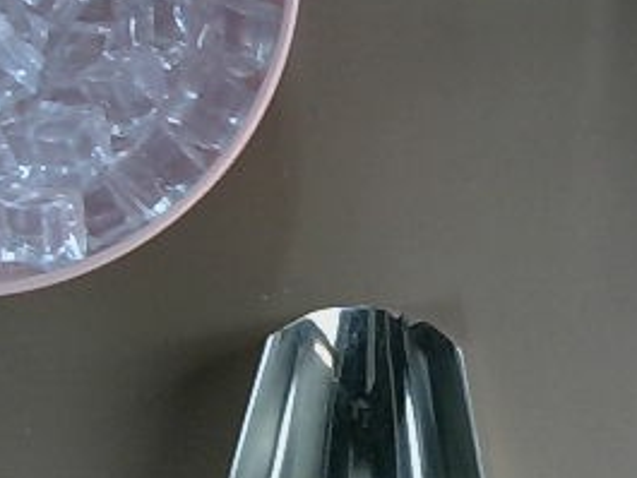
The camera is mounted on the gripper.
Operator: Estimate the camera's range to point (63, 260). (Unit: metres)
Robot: 0.347 m
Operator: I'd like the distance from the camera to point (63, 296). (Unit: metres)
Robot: 0.429 m
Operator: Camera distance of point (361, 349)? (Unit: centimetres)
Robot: 40.3 cm
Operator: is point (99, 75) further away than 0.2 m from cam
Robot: yes
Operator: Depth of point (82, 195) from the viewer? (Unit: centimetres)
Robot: 35.8 cm
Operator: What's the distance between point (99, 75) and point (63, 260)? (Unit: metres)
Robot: 0.067 m
